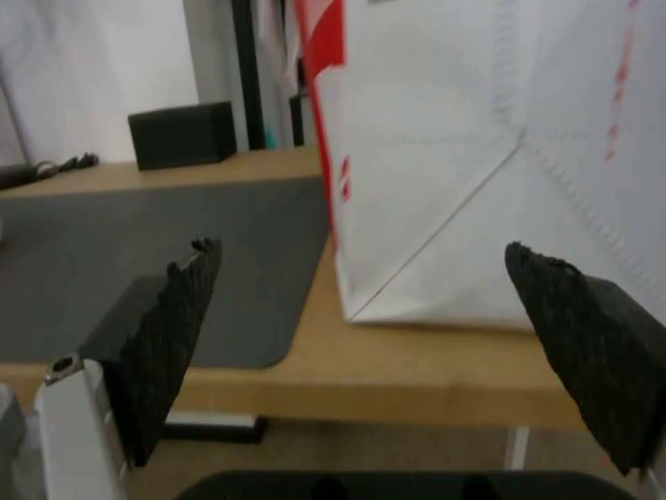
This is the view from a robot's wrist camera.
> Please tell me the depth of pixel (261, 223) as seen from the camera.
462 mm.
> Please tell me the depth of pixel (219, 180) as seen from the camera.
669 mm.
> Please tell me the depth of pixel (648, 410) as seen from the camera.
71 mm.
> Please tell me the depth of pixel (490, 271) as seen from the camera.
200 mm.
